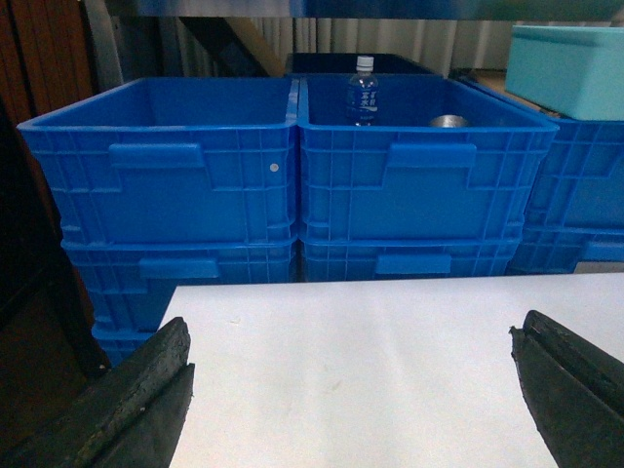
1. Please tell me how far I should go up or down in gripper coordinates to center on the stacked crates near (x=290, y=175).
0.106 m down
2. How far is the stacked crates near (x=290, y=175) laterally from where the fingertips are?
0.044 m left
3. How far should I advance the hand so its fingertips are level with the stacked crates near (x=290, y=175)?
0.392 m
